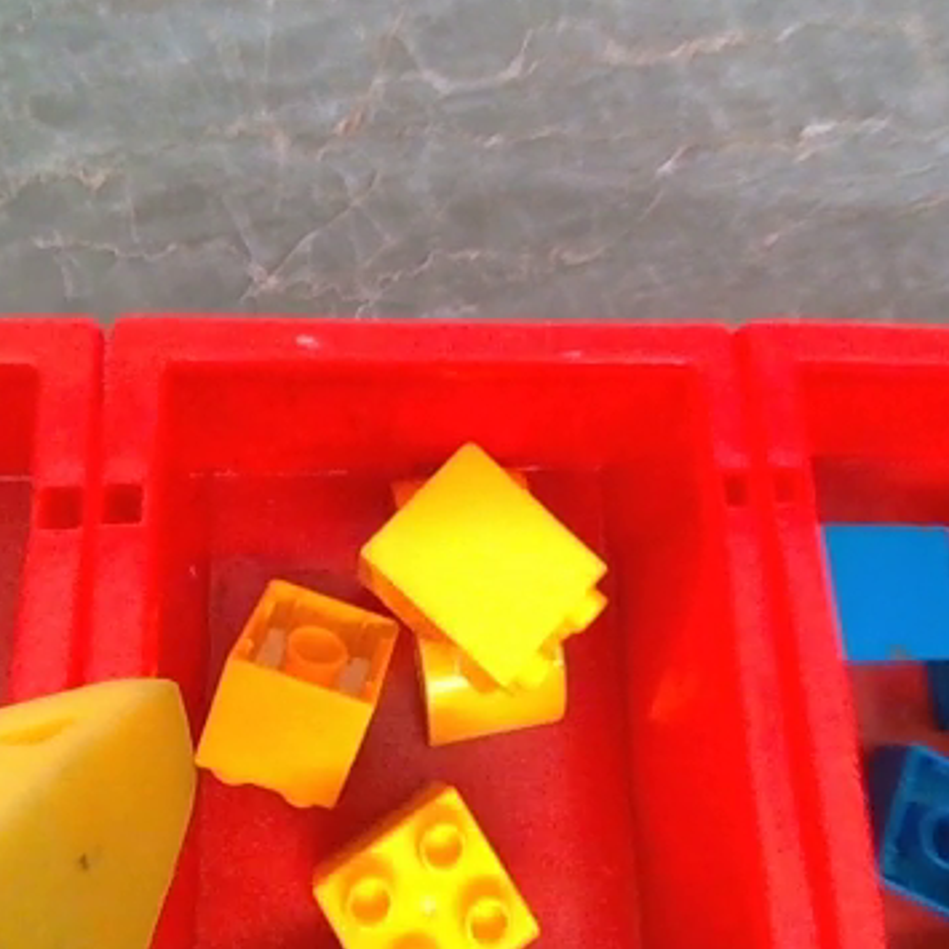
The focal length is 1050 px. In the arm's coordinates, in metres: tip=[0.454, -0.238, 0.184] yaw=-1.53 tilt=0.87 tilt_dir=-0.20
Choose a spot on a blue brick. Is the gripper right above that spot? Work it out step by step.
Blue brick: pixel (891, 573)
Spot straight below the gripper: (404, 754)
Offset right in the picture ≈ 0.110 m
Offset up in the picture ≈ 0.040 m
Picture right, in the arm's axes = (cos(yaw), sin(yaw)) = (cos(-1.53), sin(-1.53)) = (0.041, -0.999)
Picture up, in the arm's axes = (-sin(yaw), cos(yaw)) = (0.999, 0.041)
Move = offset right × picture right + offset up × picture up = 0.110 × (0.041, -0.999) + 0.040 × (0.999, 0.041) = (0.044, -0.108) m
Goal = tip + move = (0.454, -0.238) + (0.044, -0.108) = (0.498, -0.346) m
Length of the move = √(0.044² + (-0.108)²) = 0.117 m
Lined up (within 0.02 m)? 0.117 ≥ 0.02, so no
